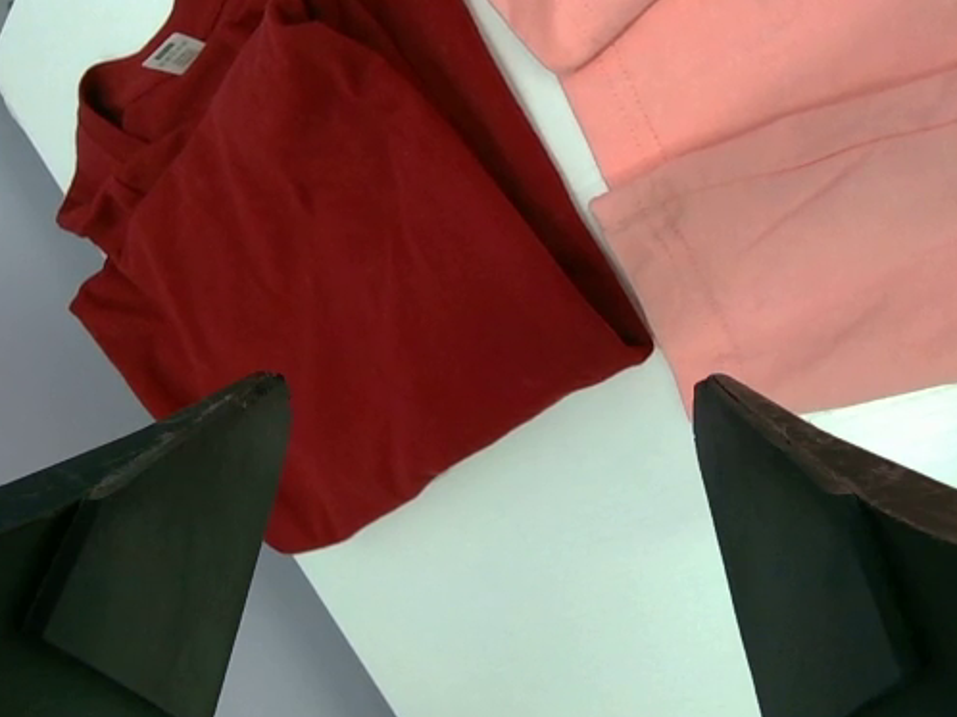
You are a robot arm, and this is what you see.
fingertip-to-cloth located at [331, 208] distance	19 centimeters
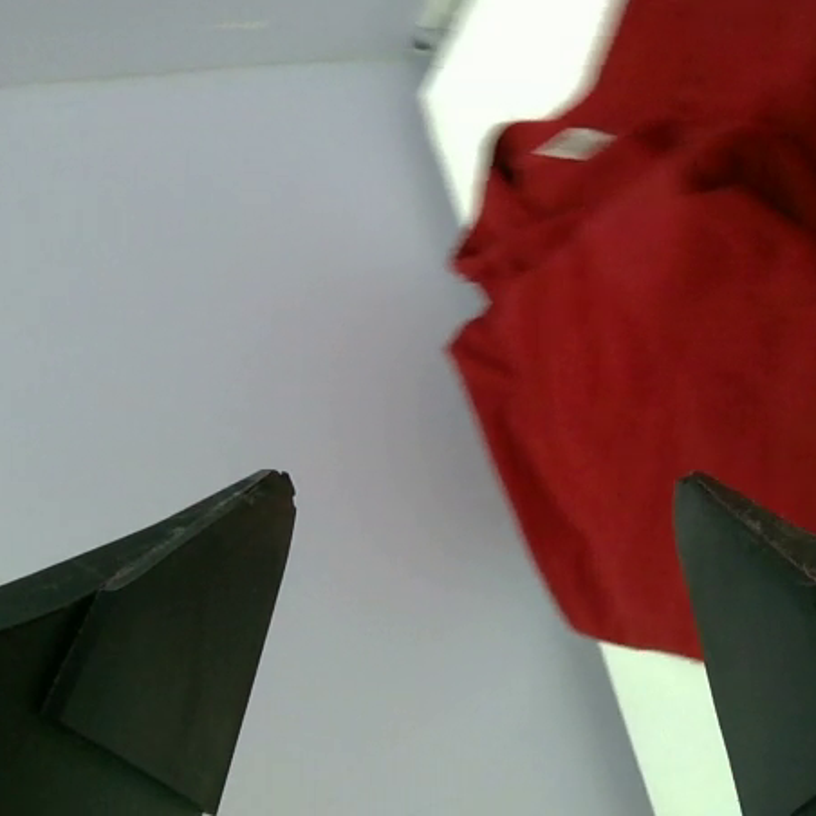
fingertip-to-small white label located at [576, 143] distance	19 centimeters
